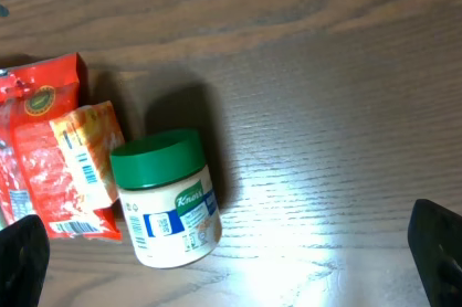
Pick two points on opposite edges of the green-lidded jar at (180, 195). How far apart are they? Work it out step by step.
Actual span ≈ 6.2 cm
Edges: (123, 212), (212, 187)
Apparent span = √((212 − 123)² + (212 − 187)²) = 92 px
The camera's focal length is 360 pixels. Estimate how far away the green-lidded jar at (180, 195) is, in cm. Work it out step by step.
Distance = focal length × actual span / apparent span = 360 × 6.2 / 92 = 24.3 cm
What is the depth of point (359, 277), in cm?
27.4
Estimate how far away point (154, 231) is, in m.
0.24
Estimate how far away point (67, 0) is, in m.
0.29
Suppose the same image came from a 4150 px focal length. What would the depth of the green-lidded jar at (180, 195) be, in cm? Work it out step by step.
Distance = focal length × actual span / apparent span = 4150 × 6.2 / 92 = 279.7 cm
